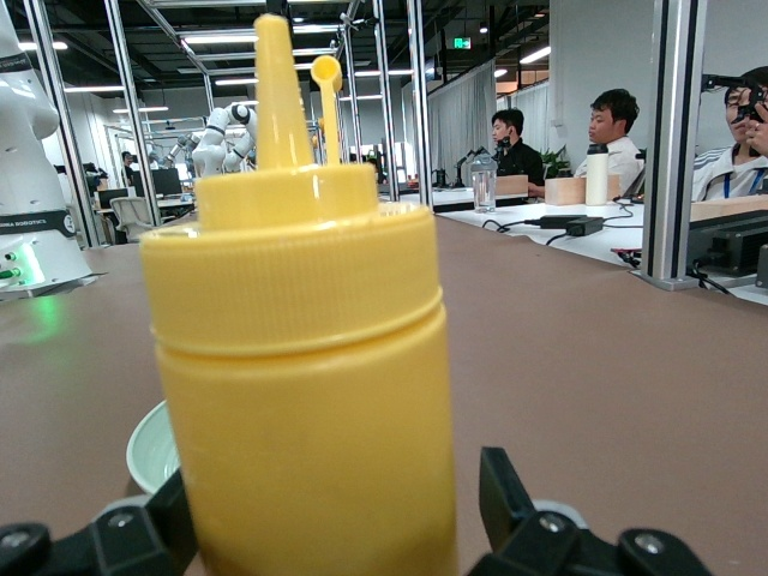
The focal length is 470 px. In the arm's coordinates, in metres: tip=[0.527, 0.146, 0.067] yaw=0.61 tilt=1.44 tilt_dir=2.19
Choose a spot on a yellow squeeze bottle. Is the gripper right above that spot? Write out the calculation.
Yellow squeeze bottle: at (297, 300)
Where the gripper would land: (356, 459)
Offset right in the picture ≈ 0.002 m
Offset up in the picture ≈ -0.070 m, after correcting for the viewing angle (in raw pixels, the point is above the landing spot)
Picture right, in the arm's axes = (cos(yaw), sin(yaw)) = (cos(0.61), sin(0.61)) = (0.820, 0.573)
Picture up, in the arm's axes = (-sin(yaw), cos(yaw)) = (-0.573, 0.820)
Move = offset right * picture right + offset up * picture up = 0.002 * (0.820, 0.573) + (-0.070) * (-0.573, 0.820) = (0.042, -0.056) m
New position = tip + move = (0.527, 0.146) + (0.042, -0.056) = (0.569, 0.090) m
Distance to move = sqrt(0.042^2 + (-0.056)^2) = 0.070 m
Lined up (within 0.02 m)? 0.070 >= 0.02, so no
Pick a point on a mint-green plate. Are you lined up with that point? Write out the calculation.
Mint-green plate: at (150, 455)
Where the gripper would land: (356, 459)
Offset right in the picture ≈ -0.138 m
Offset up in the picture ≈ 0.105 m
Picture right, in the arm's axes = (cos(yaw), sin(yaw)) = (cos(0.61), sin(0.61)) = (0.820, 0.573)
Picture up, in the arm's axes = (-sin(yaw), cos(yaw)) = (-0.573, 0.820)
Move = offset right * picture right + offset up * picture up = -0.138 * (0.820, 0.573) + 0.105 * (-0.573, 0.820) = (-0.173, 0.007) m
New position = tip + move = (0.527, 0.146) + (-0.173, 0.007) = (0.354, 0.153) m
Distance to move = sqrt((-0.173)^2 + 0.007^2) = 0.173 m
Lined up (within 0.02 m)? 0.173 >= 0.02, so no
